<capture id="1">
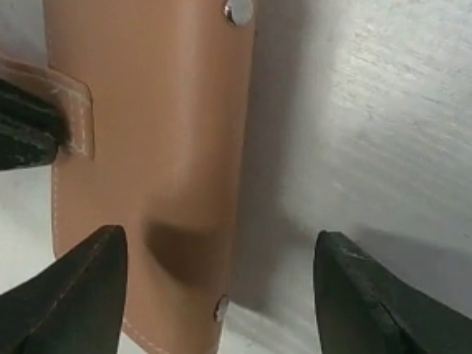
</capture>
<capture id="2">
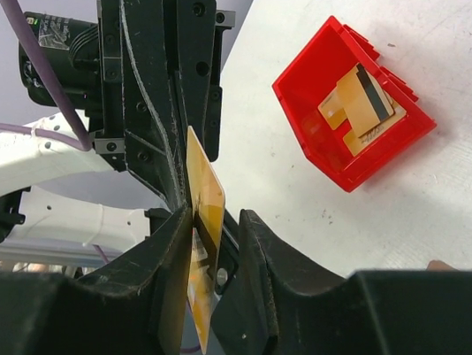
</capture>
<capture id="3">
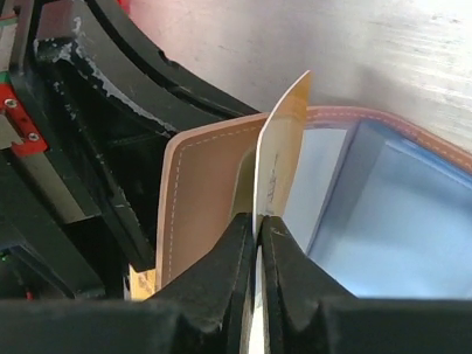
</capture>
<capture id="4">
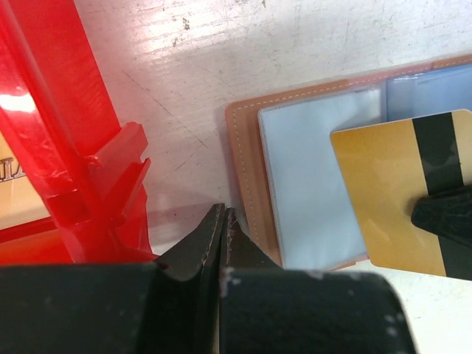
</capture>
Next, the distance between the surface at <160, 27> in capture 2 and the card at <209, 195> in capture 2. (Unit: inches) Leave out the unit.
4.0
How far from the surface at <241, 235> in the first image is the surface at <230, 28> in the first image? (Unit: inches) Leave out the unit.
2.5
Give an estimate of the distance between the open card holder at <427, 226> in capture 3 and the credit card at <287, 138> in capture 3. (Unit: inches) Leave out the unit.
2.6
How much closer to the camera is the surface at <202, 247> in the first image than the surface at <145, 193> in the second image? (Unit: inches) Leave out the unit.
29.2
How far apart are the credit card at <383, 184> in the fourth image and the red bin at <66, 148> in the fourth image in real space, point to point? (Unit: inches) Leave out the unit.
5.0
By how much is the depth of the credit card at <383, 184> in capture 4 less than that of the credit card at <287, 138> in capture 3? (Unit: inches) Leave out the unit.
0.9
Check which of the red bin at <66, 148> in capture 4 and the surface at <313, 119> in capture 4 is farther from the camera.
surface at <313, 119> in capture 4
